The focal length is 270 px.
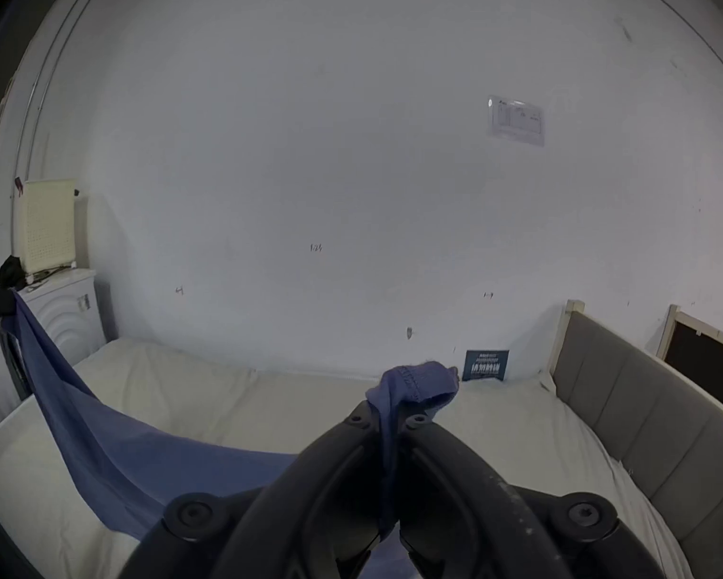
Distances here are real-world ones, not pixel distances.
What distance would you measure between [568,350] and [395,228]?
744 millimetres

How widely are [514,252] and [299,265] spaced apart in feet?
2.47

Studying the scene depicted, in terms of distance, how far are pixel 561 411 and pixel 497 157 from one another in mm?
875

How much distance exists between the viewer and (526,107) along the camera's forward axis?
27.17 inches

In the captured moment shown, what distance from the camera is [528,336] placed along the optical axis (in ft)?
2.91

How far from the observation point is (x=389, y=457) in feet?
0.28

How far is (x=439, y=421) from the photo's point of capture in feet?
2.32

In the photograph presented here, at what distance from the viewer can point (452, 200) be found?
0.81m

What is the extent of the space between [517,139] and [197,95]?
1271 millimetres

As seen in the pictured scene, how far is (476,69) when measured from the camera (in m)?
0.68

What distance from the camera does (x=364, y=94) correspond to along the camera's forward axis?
2.484ft

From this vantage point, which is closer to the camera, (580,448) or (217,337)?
(580,448)

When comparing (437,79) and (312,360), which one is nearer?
(437,79)

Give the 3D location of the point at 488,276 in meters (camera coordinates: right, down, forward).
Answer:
(0.437, -0.046, 0.857)

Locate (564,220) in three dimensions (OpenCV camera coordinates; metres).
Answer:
(0.733, -0.254, 0.771)

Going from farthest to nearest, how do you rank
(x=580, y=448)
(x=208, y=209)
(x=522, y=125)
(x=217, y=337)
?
(x=217, y=337)
(x=208, y=209)
(x=522, y=125)
(x=580, y=448)

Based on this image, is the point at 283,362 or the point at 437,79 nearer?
the point at 437,79

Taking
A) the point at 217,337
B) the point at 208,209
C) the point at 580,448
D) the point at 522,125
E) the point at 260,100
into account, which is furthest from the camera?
the point at 217,337

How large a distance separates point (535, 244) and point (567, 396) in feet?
1.80

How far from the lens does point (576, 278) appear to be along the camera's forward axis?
0.81 meters

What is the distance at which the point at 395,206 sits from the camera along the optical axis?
84.1 cm

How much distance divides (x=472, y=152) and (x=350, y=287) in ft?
2.02

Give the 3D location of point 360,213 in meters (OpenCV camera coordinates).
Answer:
(-0.006, -0.248, 0.859)
